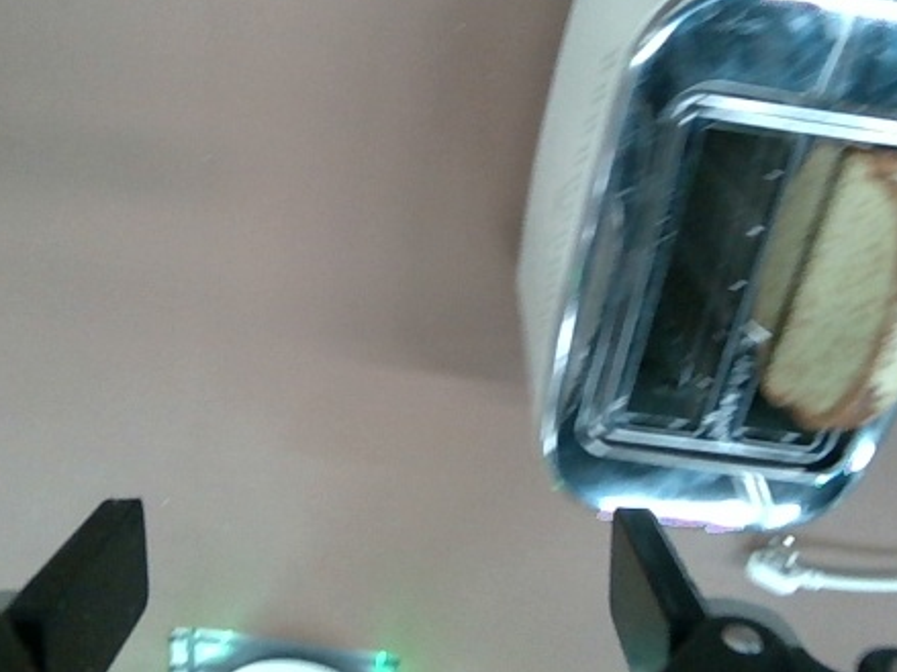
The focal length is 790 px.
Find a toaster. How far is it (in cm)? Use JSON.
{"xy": [722, 56], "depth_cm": 27.5}
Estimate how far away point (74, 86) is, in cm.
47.1
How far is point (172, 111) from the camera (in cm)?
47.6
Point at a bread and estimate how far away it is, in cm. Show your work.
Position in the image: (857, 272)
Edges: (813, 427), (893, 152)
Size in pixels = √((893 - 813)² + (427 - 152)²) = 286 px
Physical size ≈ 10.6 cm
Distance = focal length × physical size / size in pixels = 790 × 10.6 / 286 = 29.3 cm
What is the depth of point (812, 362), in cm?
29.7
